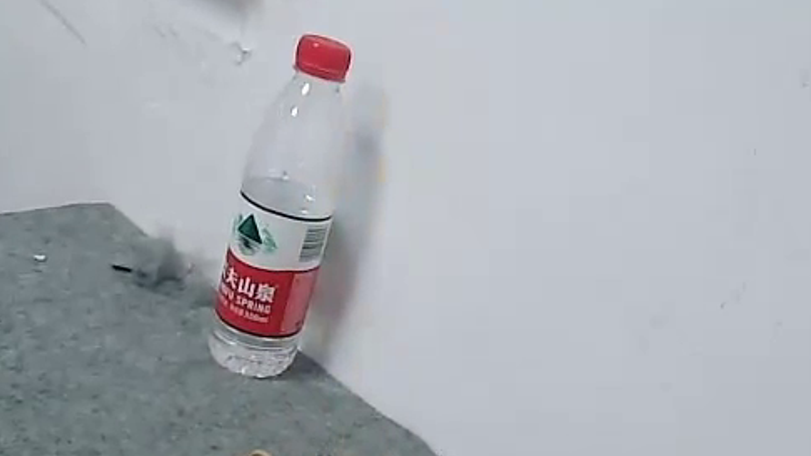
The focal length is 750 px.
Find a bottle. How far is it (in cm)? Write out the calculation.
Location: (274, 229)
Opposite edges: (247, 374), (325, 37)
Size in pixels = √((325 - 247)² + (374 - 37)²) = 346 px
Actual size ≈ 23.7 cm
Depth = focal length × actual size / size in pixels = 750 × 23.7 / 346 = 51.4 cm
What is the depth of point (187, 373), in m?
0.532
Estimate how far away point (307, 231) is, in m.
0.515
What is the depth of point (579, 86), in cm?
43.6
